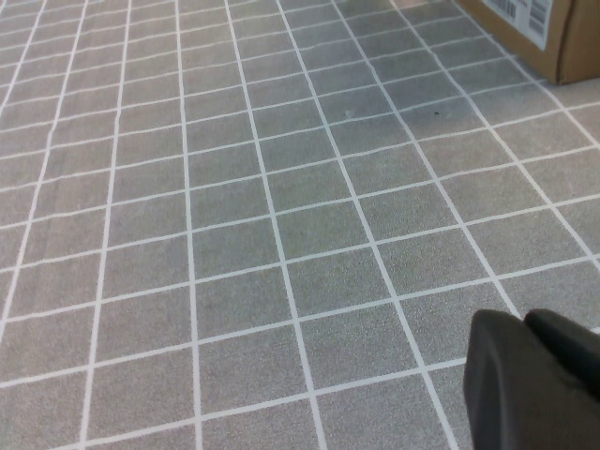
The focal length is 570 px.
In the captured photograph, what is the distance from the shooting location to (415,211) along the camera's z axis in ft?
1.038

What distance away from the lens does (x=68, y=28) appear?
1.840ft

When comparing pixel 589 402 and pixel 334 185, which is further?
pixel 334 185

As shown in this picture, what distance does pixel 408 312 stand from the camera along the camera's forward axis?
268mm

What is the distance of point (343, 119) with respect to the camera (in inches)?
15.37

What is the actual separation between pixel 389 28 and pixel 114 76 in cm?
23.2

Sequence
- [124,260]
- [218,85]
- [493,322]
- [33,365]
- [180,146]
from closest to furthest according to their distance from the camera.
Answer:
[493,322]
[33,365]
[124,260]
[180,146]
[218,85]

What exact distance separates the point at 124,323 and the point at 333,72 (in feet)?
0.843

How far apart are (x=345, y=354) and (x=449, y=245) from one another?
86 mm

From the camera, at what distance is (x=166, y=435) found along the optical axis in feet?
0.779

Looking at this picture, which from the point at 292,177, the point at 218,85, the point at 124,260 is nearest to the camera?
the point at 124,260

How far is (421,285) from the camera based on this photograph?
0.914ft

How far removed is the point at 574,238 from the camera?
0.288 meters

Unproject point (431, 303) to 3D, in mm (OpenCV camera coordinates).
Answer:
(64, 31, 270)

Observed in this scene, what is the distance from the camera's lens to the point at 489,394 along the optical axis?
0.079 metres

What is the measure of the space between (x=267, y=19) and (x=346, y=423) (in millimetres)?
402

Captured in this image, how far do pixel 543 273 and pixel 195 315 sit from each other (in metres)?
0.170

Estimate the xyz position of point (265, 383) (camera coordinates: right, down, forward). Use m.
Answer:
(-0.014, 0.064, 0.249)

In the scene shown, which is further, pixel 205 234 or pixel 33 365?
pixel 205 234

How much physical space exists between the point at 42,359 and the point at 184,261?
0.274 feet

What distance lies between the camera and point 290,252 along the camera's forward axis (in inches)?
12.04

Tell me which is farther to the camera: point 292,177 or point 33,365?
point 292,177

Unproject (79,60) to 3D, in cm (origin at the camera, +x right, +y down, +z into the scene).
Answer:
(-19.2, -15.7, 50.6)
